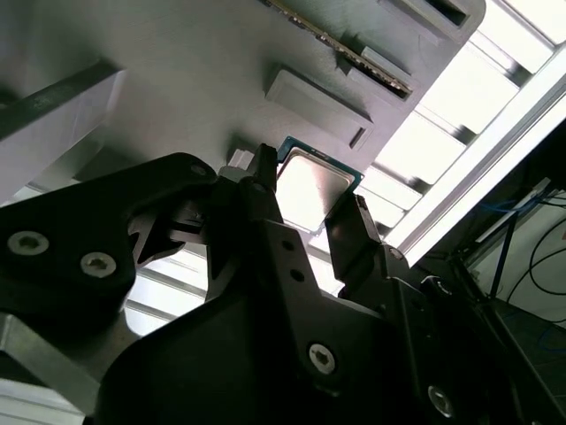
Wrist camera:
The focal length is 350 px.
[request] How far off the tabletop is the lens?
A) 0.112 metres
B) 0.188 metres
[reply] B
